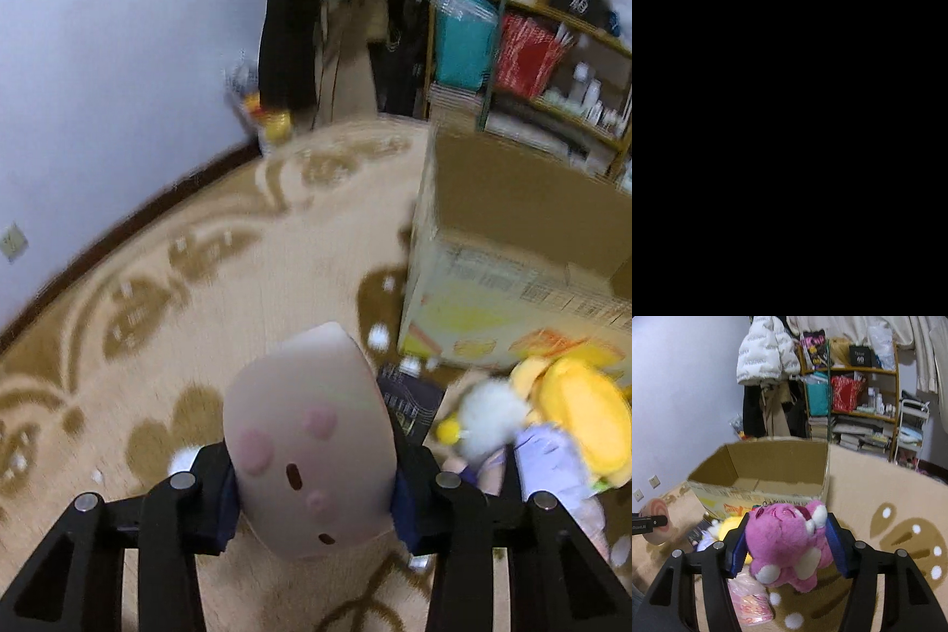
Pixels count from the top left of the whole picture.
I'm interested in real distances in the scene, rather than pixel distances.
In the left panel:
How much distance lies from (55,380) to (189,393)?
15.7cm

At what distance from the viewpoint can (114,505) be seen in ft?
0.214

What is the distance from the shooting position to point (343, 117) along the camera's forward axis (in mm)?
1013

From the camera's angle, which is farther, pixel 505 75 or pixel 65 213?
pixel 65 213

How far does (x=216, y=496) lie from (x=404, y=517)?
0.048m

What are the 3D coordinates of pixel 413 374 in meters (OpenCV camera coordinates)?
(0.064, 0.038, 0.214)

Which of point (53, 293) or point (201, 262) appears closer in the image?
point (201, 262)

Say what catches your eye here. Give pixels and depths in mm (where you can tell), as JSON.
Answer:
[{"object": "lilac soft toy", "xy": [548, 460], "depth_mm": 131}, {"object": "pale pink squishy toy", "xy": [309, 438], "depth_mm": 80}, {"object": "dark booklet", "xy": [410, 406], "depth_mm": 201}, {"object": "beige patterned carpet", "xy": [157, 313], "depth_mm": 275}, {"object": "box", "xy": [537, 259]}, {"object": "yellow plush", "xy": [587, 411], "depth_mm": 143}]

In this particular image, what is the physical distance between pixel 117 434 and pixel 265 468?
0.621ft

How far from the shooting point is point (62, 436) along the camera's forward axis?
201 mm

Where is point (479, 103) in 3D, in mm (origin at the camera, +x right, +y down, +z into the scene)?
(498, -654, 782)

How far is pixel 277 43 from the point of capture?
29.55 inches

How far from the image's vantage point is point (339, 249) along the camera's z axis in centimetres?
29.9

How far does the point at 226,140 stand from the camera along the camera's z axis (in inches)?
43.65

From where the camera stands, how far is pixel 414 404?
20.1cm

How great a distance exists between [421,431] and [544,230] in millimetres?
225

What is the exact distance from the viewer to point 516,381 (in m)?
0.184

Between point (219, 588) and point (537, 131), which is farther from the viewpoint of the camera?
point (537, 131)
